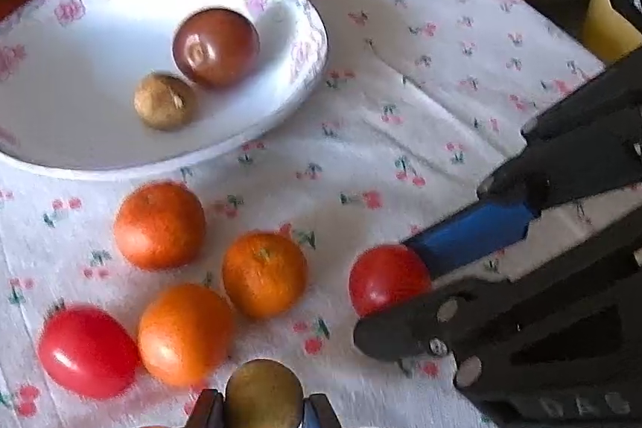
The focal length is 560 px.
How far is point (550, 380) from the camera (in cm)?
9.2
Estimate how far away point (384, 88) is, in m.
0.27
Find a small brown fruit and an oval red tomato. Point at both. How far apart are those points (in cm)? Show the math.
Small brown fruit: pixel (165, 100), depth ≈ 23.4 cm
Oval red tomato: pixel (87, 352), depth ≈ 16.6 cm
Gap in the image plane ≈ 10.1 cm
Depth gap = 23.4 - 16.6 = 6.8 cm
Total distance = √(gap in the image plane² + depth gap²) = √(10.1² + 6.8²) = 12.2 cm
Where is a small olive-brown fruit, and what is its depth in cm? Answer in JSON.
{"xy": [264, 404], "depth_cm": 14.4}
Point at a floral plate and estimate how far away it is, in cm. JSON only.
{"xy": [37, 132], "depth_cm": 24.2}
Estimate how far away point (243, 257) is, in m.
0.19
